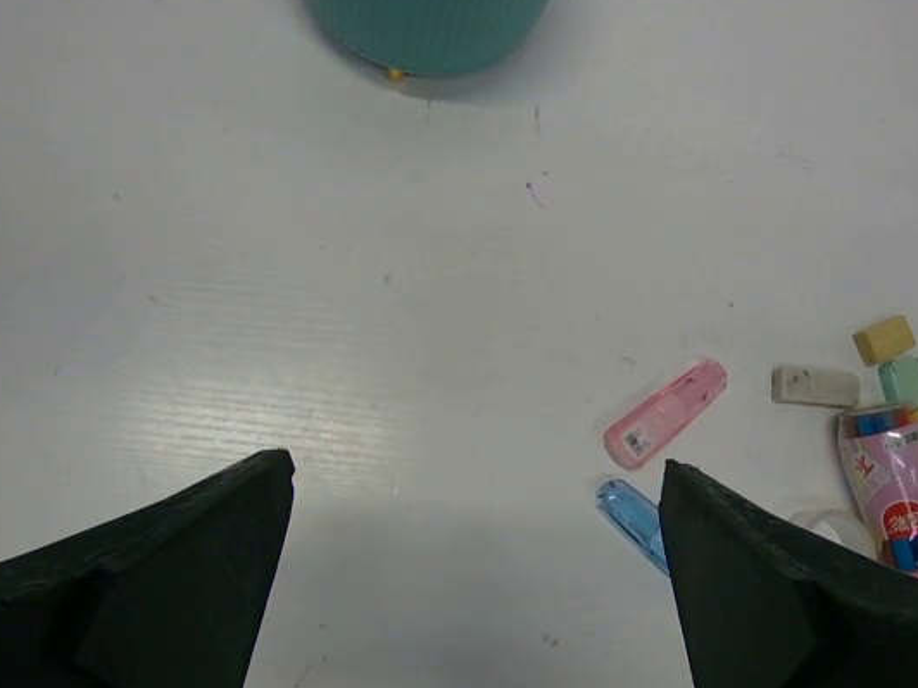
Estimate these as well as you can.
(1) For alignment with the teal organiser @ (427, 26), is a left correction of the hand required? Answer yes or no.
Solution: yes
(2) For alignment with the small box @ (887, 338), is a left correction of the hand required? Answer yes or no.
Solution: no
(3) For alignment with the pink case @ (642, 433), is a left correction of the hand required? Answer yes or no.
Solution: no
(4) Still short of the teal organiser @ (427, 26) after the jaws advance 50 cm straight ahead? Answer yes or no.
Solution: no
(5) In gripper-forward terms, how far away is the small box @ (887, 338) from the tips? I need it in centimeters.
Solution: 21.3 cm
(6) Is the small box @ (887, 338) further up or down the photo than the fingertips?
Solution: up
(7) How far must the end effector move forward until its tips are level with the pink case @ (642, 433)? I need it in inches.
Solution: 5.5 in
